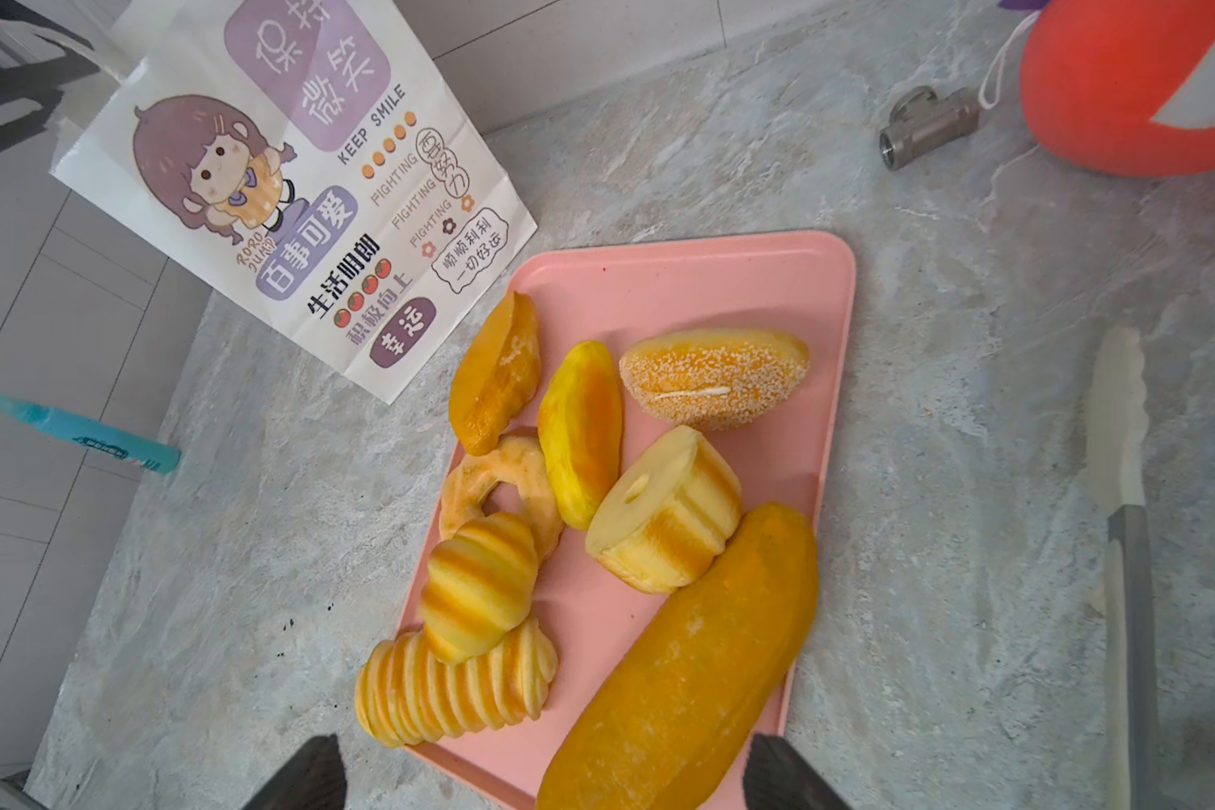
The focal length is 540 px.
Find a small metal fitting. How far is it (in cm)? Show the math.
Location: (931, 122)
Endpoints: (912, 90), (939, 146)
Size in pixels = √((939 − 912)² + (146 − 90)²) = 62 px
Actual size ≈ 3.8 cm
Distance from the camera = focal length × actual size / size in pixels = 540 × 3.8 / 62 = 33.1 cm
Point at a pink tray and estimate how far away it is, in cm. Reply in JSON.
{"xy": [624, 293], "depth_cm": 42.8}
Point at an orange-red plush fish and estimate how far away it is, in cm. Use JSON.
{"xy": [1184, 48], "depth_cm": 23.1}
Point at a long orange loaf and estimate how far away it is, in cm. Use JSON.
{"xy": [662, 731], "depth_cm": 26.5}
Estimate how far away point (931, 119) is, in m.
0.34
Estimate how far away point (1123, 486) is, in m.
0.23
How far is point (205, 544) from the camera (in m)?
0.58
